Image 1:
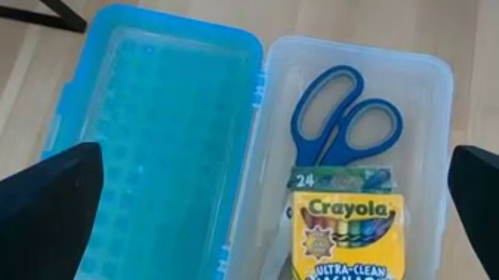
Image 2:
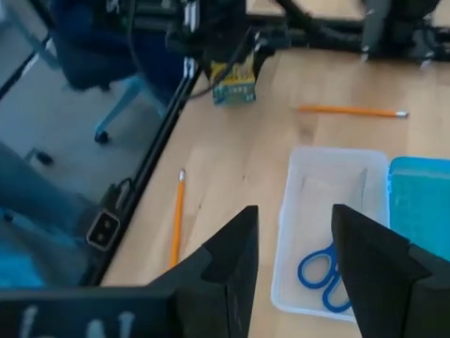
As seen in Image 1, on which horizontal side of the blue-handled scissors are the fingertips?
left
